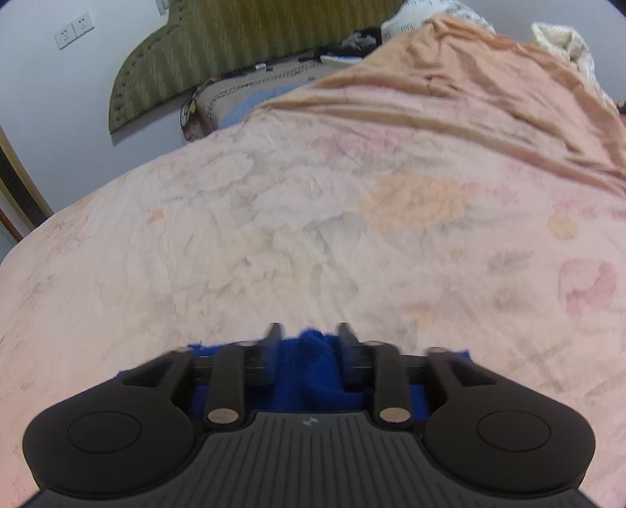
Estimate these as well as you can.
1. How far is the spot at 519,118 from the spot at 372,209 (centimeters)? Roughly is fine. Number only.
28
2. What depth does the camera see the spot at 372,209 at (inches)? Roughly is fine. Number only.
10
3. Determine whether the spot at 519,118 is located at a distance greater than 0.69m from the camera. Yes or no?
no
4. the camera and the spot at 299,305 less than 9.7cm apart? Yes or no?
no
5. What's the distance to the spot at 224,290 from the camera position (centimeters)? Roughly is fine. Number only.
24
